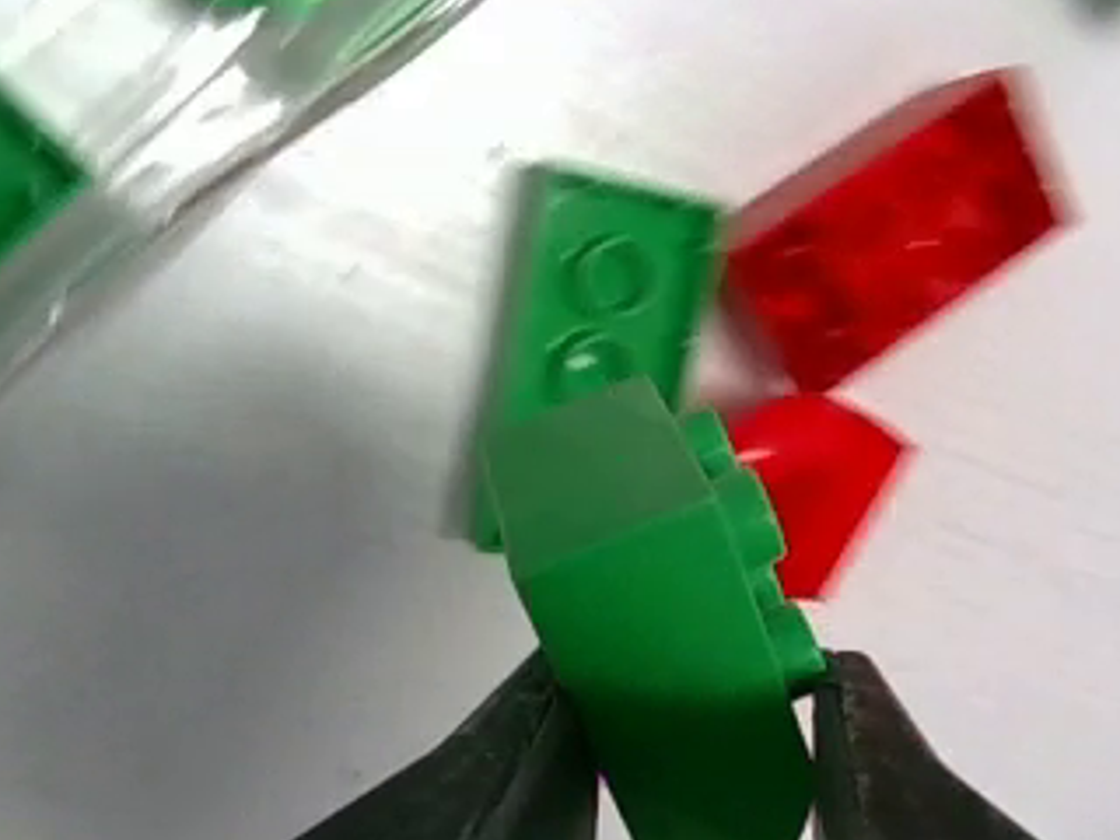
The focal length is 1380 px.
If the red lego @ (897, 222) were pushed sideways until it fit snugly against the small green lego @ (617, 257), which way would it travel in the photo, left or right?
left
Suppose the image were accidentally flipped horizontally. Would the small green lego @ (617, 257) then show up to the left or right of the red lego @ (897, 222)?
right
